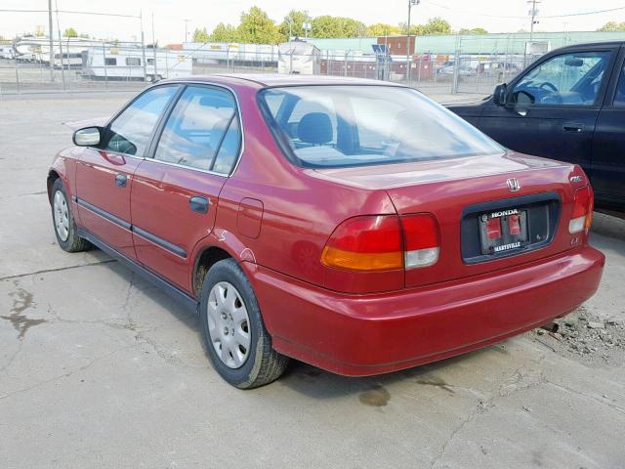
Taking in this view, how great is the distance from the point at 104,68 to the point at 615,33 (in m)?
31.7

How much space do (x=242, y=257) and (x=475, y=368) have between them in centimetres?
148

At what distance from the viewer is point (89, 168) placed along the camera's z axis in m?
4.96

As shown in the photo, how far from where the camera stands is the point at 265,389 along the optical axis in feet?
11.4

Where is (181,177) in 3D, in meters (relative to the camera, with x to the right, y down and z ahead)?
(-0.75, -0.33, 3.77)

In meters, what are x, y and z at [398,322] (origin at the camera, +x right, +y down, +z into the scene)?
(0.36, 0.37, 2.76)

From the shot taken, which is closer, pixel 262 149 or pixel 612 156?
pixel 262 149

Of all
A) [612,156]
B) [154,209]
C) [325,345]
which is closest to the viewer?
[325,345]

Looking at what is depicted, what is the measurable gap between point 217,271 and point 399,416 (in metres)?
1.17

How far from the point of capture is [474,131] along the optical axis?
410cm

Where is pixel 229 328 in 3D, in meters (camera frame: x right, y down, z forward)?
(-0.43, 0.49, 3.45)

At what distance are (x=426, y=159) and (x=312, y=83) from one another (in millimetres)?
892

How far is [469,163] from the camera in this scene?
342 cm

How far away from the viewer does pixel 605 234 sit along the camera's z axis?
6555 mm

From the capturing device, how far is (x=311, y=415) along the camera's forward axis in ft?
10.6

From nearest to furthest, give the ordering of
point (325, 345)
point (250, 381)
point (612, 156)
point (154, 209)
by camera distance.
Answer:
point (325, 345), point (250, 381), point (154, 209), point (612, 156)

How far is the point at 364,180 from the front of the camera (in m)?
2.97

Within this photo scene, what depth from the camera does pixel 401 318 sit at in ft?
9.07

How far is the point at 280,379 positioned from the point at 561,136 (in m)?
3.94

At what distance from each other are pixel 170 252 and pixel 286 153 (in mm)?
1115

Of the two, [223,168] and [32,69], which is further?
[32,69]

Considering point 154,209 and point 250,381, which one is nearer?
point 250,381

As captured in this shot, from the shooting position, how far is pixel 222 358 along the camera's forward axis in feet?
11.6
